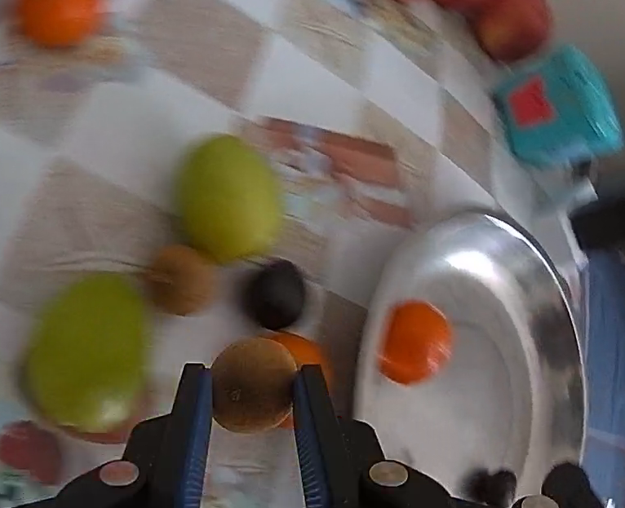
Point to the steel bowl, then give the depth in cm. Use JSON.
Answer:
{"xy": [538, 292], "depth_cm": 32.5}

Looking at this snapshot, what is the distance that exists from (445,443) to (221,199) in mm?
189

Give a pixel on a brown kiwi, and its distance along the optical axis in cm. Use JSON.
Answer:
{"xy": [252, 387], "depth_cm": 12.1}

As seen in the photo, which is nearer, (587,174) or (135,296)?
(135,296)

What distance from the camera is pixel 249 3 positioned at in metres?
0.248

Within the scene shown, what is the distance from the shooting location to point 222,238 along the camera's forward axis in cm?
17.7

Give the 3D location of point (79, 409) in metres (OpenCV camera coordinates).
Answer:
(-0.067, 0.046, 0.131)

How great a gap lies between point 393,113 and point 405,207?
0.202 feet

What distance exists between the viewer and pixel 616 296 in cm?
49.3

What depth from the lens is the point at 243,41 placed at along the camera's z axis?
0.786 ft

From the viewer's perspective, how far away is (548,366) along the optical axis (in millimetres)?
331

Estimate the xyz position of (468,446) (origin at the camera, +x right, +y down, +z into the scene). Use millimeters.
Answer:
(97, 115, 277)

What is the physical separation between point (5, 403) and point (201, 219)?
9.5 cm

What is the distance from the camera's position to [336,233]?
0.810 feet

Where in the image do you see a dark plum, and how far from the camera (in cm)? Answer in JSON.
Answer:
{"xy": [276, 295], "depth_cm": 19.4}

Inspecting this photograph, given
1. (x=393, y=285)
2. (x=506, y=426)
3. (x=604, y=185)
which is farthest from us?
(x=604, y=185)

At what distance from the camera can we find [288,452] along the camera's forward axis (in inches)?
7.98

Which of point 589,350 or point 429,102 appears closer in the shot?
point 429,102

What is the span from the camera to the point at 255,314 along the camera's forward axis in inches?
7.74

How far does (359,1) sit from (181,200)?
0.219m
